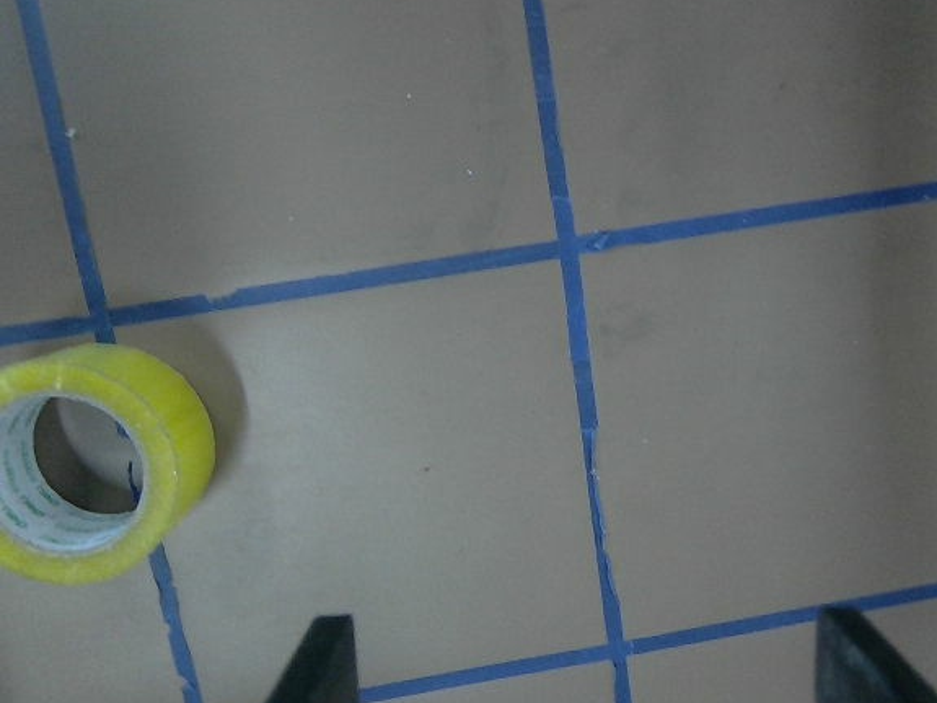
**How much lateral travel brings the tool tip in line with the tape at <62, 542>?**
left: 24.3 cm

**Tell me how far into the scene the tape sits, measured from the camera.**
roughly 37.3 cm

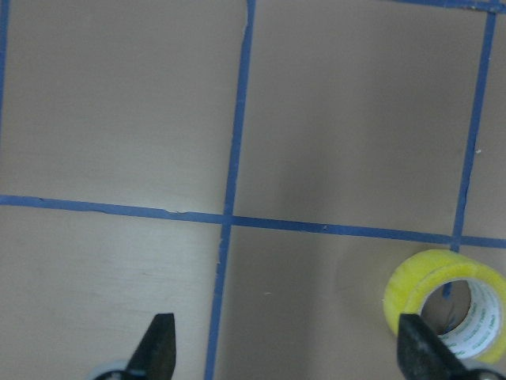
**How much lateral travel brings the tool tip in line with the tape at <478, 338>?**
right: 20.5 cm

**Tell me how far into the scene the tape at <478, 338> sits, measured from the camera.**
roughly 35.4 cm

